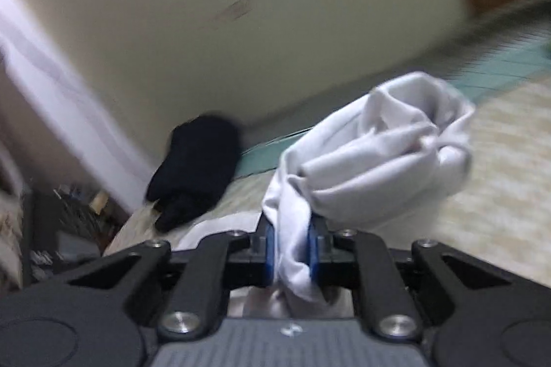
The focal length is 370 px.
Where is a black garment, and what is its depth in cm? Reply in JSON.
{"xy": [199, 154], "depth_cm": 56.1}
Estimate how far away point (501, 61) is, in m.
0.348
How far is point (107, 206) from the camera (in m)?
0.892
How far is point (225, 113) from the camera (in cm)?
70.9
